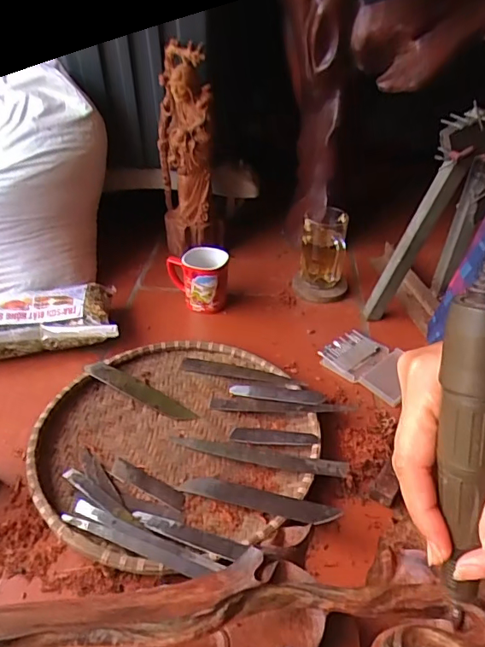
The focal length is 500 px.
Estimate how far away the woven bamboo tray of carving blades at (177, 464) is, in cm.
61.2
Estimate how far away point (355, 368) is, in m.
0.73
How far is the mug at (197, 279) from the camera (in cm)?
85.3
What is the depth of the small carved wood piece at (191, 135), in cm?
94.8
